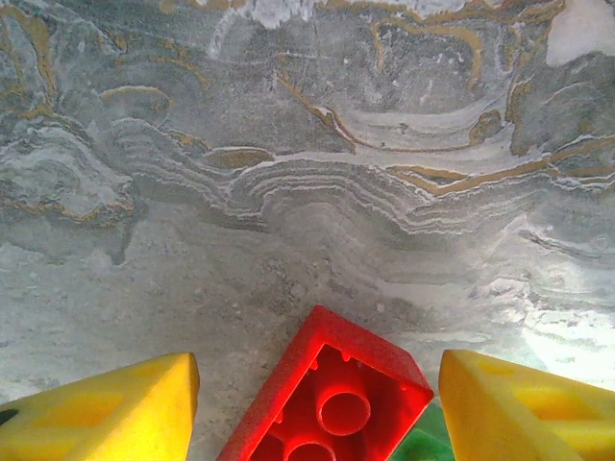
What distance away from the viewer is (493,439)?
0.218 ft

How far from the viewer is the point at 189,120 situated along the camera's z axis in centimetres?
9.3

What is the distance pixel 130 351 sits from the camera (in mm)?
106

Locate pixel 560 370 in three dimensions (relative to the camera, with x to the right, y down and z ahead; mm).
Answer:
(78, 44, 118)

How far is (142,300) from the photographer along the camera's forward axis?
4.04 inches

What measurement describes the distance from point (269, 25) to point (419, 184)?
55mm

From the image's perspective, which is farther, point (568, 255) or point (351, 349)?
point (568, 255)

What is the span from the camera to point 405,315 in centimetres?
10.9

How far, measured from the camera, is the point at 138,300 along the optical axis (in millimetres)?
103

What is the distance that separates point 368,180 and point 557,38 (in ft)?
0.20

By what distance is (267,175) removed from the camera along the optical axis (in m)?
0.10

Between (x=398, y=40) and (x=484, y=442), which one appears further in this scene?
(x=398, y=40)

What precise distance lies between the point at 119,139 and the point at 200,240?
0.03 meters

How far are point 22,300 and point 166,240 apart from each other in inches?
1.68

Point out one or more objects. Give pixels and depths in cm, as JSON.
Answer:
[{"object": "red brick", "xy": [332, 408], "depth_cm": 9.2}]

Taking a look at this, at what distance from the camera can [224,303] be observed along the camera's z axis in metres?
0.10

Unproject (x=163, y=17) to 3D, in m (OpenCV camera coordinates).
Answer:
(-0.035, -0.050, 0.088)

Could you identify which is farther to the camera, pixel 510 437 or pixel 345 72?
pixel 345 72
